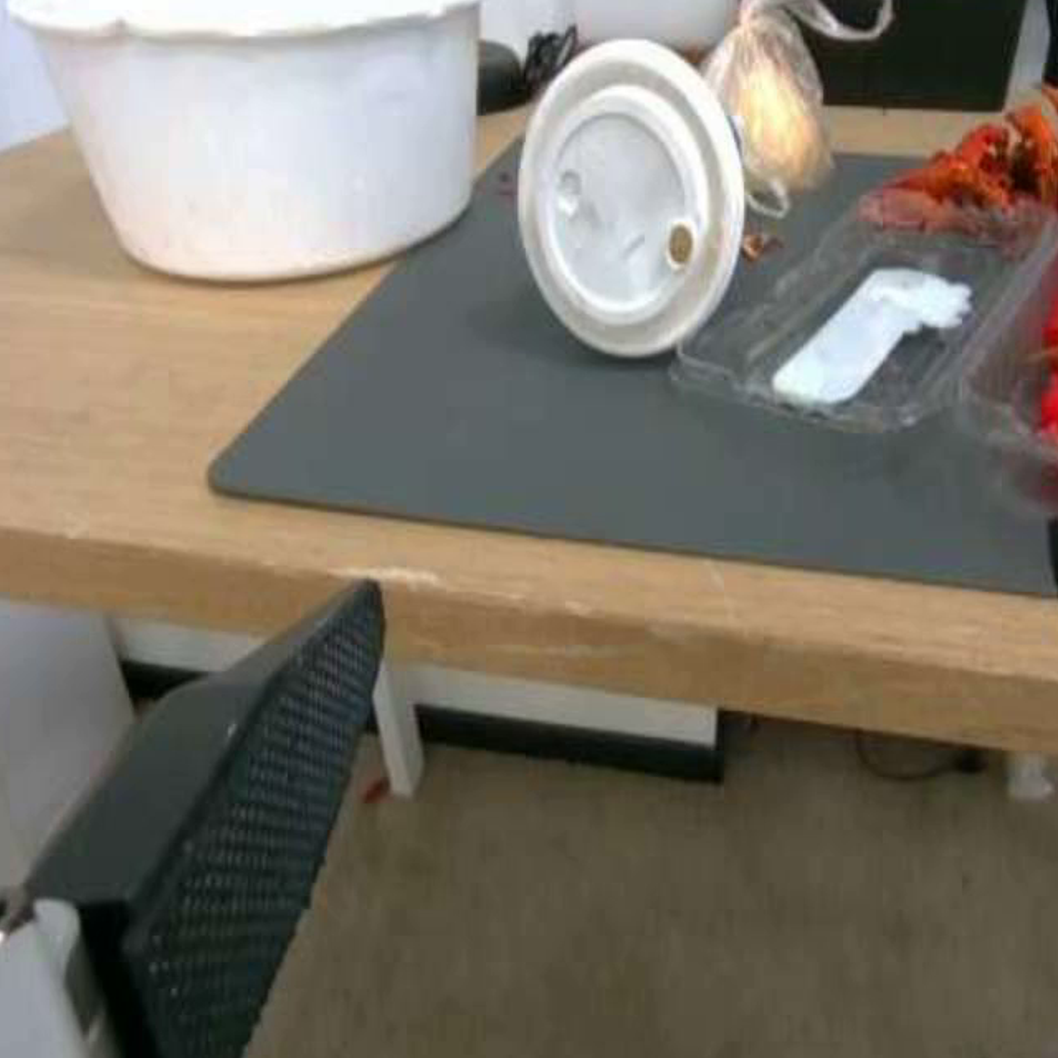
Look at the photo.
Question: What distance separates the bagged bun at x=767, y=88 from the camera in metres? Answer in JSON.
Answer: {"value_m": 0.478}

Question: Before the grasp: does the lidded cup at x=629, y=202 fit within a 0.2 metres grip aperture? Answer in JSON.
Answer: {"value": true}

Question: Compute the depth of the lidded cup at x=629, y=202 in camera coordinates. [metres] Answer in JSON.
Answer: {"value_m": 0.303}

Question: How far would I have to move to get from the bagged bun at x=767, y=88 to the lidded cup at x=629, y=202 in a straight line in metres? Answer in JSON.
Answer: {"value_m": 0.217}

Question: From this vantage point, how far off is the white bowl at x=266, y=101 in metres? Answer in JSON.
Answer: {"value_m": 0.347}

